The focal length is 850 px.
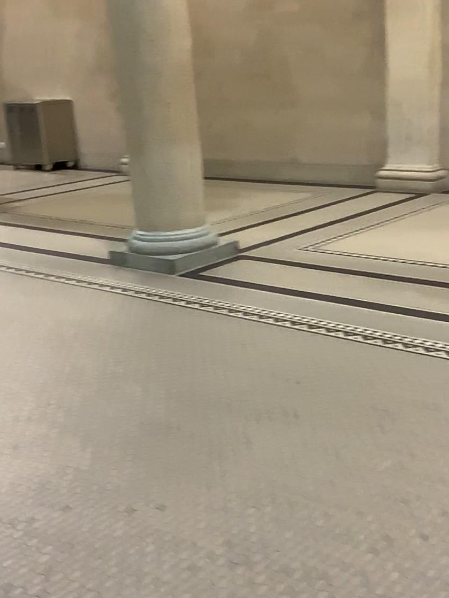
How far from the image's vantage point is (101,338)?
15.8 ft

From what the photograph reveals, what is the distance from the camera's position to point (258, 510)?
2900 millimetres

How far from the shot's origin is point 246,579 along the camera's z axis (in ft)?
8.30

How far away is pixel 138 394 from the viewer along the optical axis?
13.1 feet

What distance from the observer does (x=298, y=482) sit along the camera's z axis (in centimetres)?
307

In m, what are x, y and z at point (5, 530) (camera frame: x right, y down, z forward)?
(-0.73, 0.77, 2.89)

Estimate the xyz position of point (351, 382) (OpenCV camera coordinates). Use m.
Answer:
(0.59, 0.39, 3.97)

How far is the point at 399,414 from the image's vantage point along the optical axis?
3586 mm

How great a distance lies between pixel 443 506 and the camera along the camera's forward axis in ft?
9.30

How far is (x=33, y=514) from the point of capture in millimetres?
2979

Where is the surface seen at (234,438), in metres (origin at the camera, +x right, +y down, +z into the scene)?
(0.04, 0.57, 3.47)

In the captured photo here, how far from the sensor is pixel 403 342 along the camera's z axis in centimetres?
443
